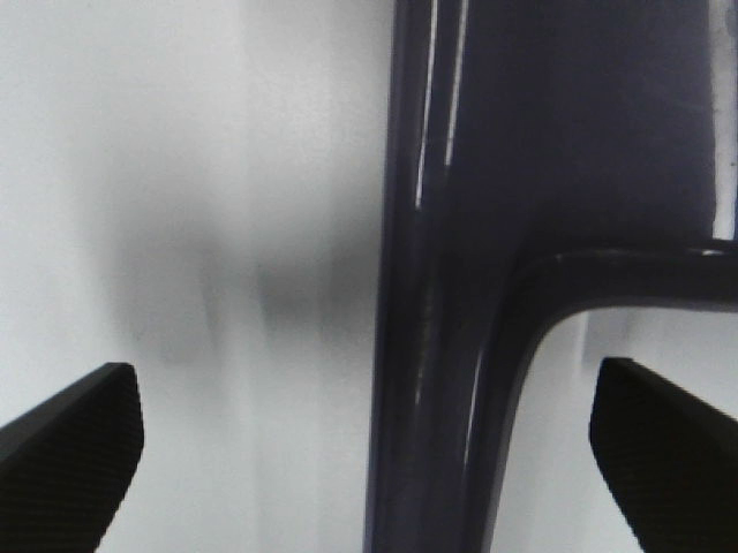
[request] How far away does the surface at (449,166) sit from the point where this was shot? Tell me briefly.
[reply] 12.0 centimeters or so.
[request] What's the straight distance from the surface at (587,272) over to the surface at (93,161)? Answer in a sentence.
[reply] It's about 11.1 centimeters.
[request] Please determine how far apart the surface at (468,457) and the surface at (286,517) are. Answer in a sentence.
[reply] The distance is about 5.4 centimeters.
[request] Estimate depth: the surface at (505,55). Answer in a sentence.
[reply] I'd say 11.1 centimeters.
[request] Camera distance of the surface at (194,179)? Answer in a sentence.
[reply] The surface at (194,179) sits about 12.5 centimeters away.
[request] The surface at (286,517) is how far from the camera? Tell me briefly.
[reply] About 15.8 centimeters.
